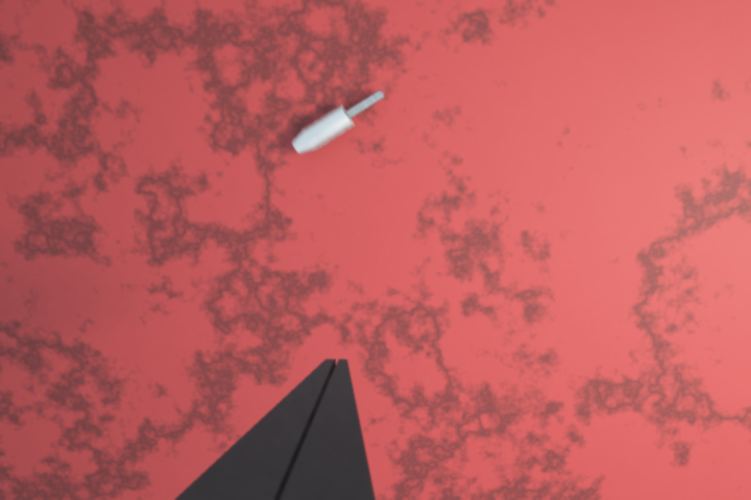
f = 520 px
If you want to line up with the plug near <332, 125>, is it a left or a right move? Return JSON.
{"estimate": "left"}

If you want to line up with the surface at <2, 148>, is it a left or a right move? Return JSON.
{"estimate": "left"}

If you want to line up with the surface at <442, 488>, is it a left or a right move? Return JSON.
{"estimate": "right"}

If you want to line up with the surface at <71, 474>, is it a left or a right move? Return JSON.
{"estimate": "left"}

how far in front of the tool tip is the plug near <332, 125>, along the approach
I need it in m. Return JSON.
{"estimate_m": 0.095}

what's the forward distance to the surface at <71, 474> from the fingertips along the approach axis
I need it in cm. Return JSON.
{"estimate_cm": 7.9}

